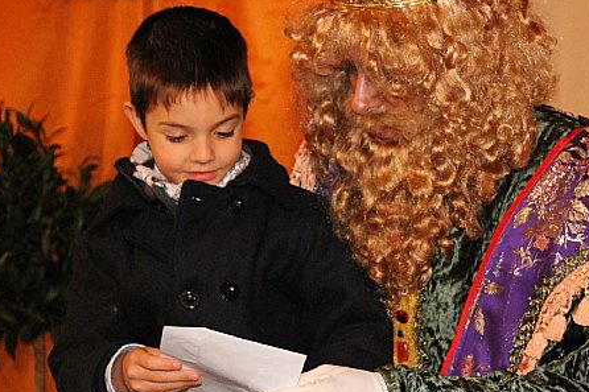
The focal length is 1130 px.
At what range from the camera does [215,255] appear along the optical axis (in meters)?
2.08

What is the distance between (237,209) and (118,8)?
7.65 ft

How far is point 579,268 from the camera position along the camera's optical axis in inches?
77.8

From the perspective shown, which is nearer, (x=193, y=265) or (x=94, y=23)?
(x=193, y=265)

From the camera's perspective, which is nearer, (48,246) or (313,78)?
(313,78)

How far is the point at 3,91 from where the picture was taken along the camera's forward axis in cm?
439

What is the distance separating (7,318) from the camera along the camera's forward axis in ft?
13.2

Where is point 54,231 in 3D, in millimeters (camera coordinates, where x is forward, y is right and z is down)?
(4053, -849, 127)

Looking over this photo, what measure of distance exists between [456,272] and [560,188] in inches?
10.1

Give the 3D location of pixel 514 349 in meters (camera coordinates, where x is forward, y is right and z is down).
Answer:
(2.03, 0.40, 0.28)

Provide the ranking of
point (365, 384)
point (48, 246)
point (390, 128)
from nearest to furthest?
point (365, 384) → point (390, 128) → point (48, 246)

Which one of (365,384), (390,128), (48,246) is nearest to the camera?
(365,384)

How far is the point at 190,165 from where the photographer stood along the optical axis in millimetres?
2117

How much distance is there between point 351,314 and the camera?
210 centimetres

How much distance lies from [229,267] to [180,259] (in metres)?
0.09

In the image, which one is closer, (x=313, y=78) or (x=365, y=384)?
(x=365, y=384)

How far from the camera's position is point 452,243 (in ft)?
7.07

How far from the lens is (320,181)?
94.8 inches

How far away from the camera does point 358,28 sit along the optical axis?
6.92 feet

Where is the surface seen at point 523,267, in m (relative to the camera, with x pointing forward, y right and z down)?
(2.04, 0.41, 0.13)

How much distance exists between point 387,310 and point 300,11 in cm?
62

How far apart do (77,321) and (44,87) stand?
2.39 metres

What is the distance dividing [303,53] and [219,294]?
0.51 meters
